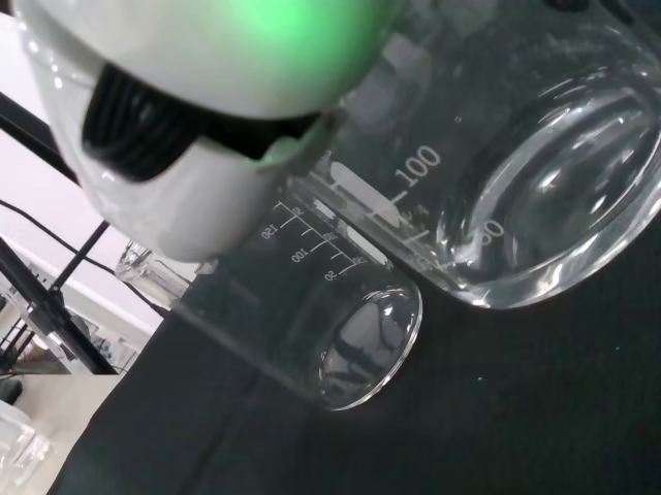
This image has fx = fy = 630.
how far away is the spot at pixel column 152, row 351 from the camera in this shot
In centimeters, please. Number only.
51.4

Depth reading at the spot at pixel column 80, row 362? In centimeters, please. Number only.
68.2

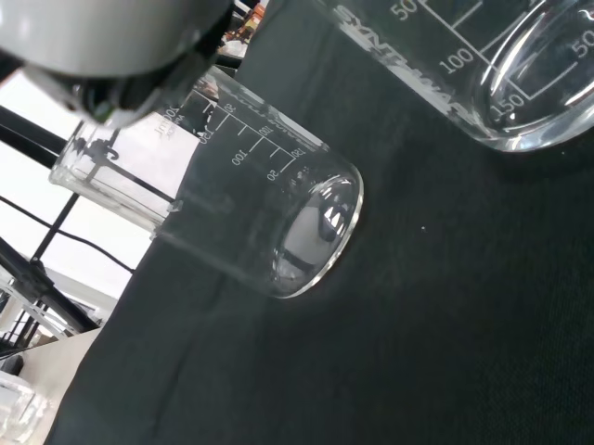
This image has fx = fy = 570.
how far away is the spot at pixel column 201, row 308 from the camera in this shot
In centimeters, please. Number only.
31.6

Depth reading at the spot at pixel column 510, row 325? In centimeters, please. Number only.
13.0

